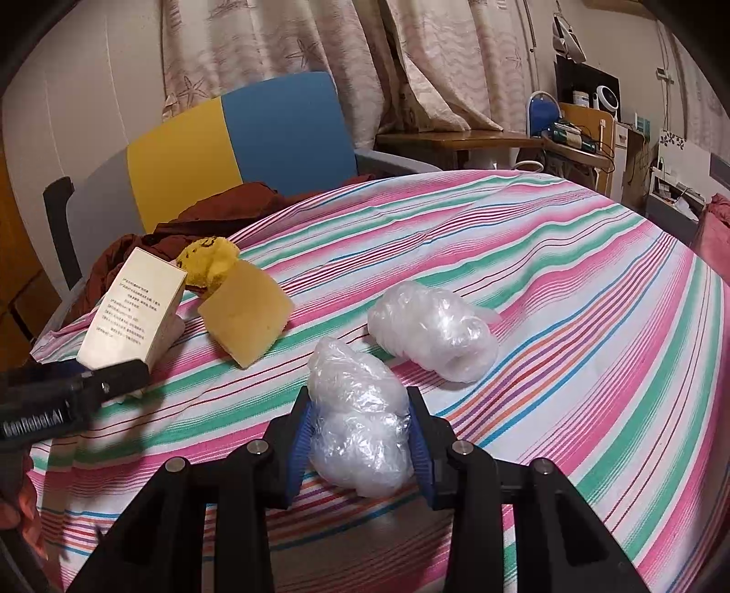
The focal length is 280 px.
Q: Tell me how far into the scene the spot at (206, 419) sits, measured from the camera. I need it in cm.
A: About 14.3 cm from the camera.
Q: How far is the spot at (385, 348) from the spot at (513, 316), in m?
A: I get 0.087 m.
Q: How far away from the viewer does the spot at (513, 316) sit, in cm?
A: 16.0 cm.
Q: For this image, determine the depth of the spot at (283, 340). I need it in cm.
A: The depth is 18.7 cm.
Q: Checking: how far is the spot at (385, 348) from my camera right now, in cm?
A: It's about 14.8 cm away.
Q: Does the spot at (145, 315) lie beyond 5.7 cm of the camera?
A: yes
